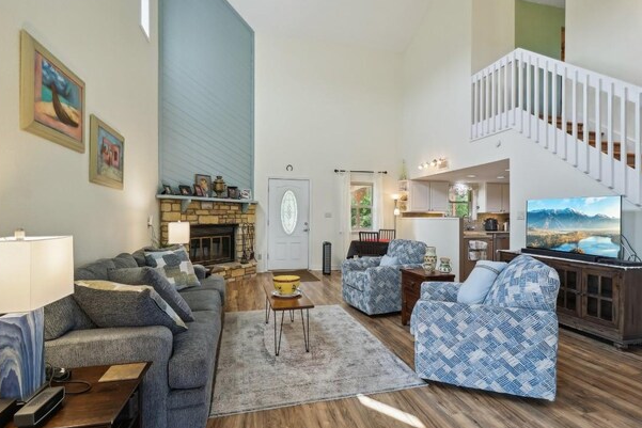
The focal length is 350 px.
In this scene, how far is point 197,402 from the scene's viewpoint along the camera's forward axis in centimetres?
190

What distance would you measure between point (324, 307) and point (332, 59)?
5.84 metres

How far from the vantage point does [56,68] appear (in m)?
2.24

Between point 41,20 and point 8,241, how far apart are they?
1645 millimetres

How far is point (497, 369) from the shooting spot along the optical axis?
7.59 feet

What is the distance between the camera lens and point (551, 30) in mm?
6391

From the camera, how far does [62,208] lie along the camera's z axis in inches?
95.3

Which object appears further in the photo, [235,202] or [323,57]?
[323,57]

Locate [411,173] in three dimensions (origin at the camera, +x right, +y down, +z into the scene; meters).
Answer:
(2.05, -0.92, 7.75)

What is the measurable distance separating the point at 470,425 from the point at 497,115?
4.46 meters

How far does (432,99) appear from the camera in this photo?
6.99 metres

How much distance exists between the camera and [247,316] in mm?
4185

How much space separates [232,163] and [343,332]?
14.5ft

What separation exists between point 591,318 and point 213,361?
359 cm

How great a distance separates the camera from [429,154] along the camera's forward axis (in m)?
7.00

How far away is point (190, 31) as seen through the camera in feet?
19.3

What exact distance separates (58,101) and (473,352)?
10.6 feet

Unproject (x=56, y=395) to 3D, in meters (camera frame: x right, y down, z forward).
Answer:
(-0.98, 0.67, 1.30)

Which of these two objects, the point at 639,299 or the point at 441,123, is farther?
the point at 441,123

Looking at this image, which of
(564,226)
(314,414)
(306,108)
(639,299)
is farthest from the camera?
(306,108)

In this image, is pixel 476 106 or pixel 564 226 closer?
pixel 564 226

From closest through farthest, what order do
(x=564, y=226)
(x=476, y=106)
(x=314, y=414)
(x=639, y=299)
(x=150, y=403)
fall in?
(x=150, y=403) → (x=314, y=414) → (x=639, y=299) → (x=564, y=226) → (x=476, y=106)

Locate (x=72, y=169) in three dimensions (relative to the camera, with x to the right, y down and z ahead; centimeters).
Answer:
(-181, -33, 254)
